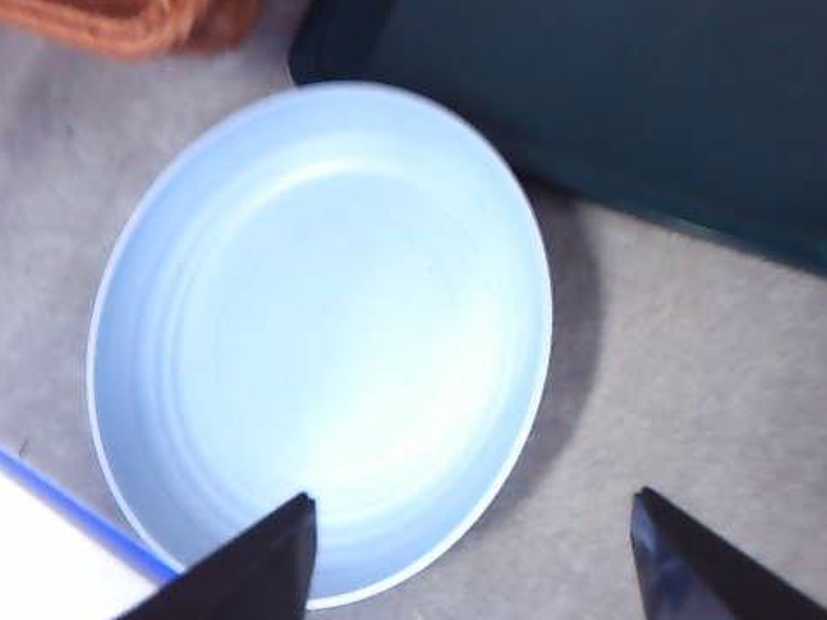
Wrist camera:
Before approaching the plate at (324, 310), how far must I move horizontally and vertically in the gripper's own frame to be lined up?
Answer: Shift 6.2 centimeters left and 3.6 centimeters down.
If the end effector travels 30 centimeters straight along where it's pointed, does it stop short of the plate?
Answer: No
